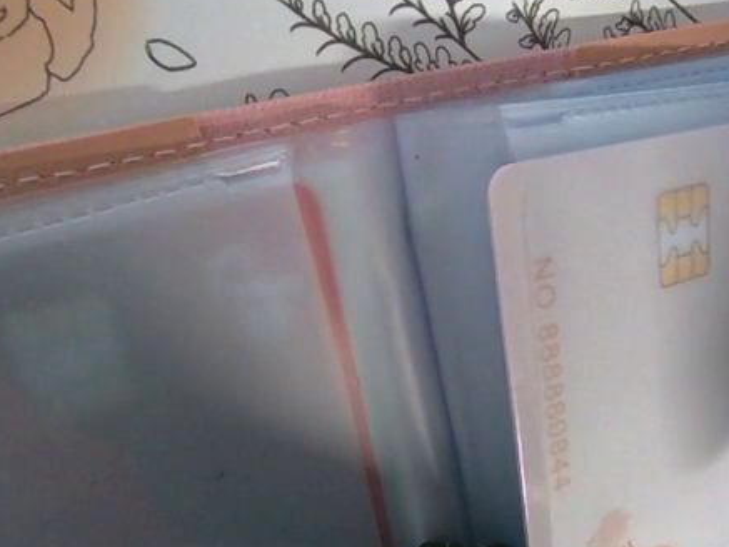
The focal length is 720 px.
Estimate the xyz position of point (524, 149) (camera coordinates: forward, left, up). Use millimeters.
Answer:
(77, -17, 13)

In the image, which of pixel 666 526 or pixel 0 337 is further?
pixel 666 526

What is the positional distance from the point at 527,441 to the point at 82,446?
1.87 inches

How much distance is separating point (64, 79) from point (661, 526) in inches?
3.47

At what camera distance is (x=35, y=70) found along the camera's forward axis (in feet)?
0.242

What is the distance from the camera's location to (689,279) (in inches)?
3.41

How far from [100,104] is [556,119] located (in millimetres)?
47

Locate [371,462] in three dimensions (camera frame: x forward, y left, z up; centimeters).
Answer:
(8.5, -0.1, -2.2)

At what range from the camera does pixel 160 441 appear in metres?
0.076

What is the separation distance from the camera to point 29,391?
71mm

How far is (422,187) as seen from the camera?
0.081 m

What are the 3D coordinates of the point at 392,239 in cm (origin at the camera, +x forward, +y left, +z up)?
(8.2, -0.3, 0.4)

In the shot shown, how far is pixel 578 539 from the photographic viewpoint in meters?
0.087

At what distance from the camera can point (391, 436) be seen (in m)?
0.085

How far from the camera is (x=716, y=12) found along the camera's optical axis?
9.2 centimetres

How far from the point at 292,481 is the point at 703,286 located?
56 mm

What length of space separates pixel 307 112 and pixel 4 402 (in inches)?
1.60

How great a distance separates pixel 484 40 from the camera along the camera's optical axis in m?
0.085

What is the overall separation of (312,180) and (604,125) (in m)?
0.033
